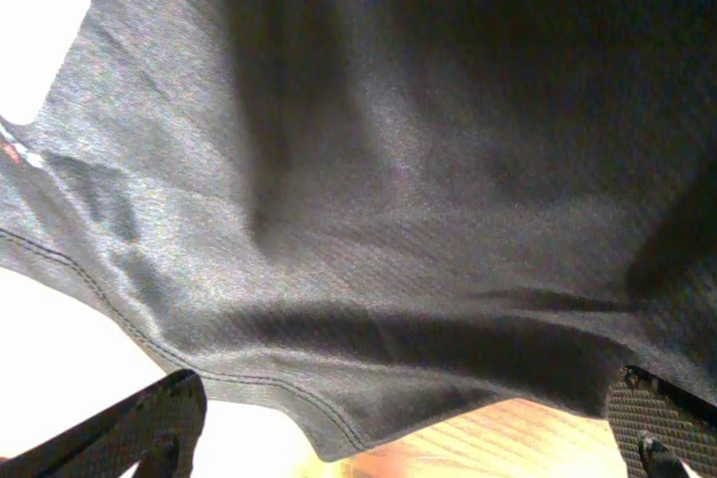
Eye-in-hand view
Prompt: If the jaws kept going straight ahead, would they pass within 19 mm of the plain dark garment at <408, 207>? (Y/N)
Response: N.

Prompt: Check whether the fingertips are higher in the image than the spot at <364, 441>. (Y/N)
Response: Y.

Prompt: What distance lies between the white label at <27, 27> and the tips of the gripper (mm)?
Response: 106 mm.

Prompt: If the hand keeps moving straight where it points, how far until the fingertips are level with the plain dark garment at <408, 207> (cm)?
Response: 2.4 cm.

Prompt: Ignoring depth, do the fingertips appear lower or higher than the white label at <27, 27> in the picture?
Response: Lower.

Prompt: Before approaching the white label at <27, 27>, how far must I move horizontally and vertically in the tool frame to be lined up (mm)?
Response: Left: 73 mm, up: 73 mm.

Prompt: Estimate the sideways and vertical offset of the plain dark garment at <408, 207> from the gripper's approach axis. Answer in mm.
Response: Right: 1 mm, up: 34 mm.

